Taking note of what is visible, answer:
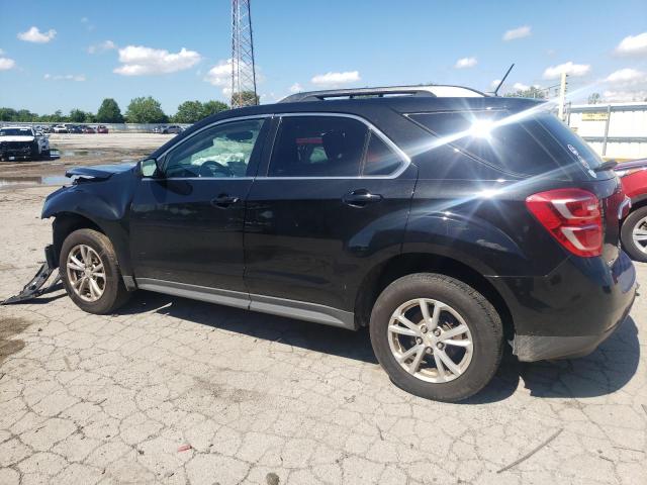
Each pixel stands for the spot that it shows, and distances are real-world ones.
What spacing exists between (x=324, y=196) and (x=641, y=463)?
7.26 ft

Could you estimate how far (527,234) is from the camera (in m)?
2.58

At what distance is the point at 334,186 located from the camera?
3.14m

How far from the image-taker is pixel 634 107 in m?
11.0

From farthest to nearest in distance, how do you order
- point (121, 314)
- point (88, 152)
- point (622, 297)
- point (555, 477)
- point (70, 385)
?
point (88, 152)
point (121, 314)
point (70, 385)
point (622, 297)
point (555, 477)

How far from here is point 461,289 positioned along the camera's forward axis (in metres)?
2.79

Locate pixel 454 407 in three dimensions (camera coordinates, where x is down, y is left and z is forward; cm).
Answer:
(100, -79, 294)

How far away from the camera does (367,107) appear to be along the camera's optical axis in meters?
3.16

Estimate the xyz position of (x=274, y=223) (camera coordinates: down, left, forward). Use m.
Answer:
(-0.13, 0.34, 3.34)

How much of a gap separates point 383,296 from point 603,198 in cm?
135

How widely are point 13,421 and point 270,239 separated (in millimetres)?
1876

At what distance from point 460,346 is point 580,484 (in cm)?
87

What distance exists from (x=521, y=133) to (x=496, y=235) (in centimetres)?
63

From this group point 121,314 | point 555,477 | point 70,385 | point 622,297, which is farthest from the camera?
point 121,314

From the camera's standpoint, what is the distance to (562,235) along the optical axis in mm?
2551

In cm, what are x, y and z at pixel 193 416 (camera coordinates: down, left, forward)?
(103, 77, 288)

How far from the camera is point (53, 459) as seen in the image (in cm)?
254

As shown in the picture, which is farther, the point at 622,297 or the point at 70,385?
the point at 70,385

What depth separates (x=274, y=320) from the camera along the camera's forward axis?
434 cm

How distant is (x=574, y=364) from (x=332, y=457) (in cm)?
194

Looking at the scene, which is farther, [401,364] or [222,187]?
[222,187]

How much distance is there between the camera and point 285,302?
346 cm

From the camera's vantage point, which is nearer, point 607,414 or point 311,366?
point 607,414
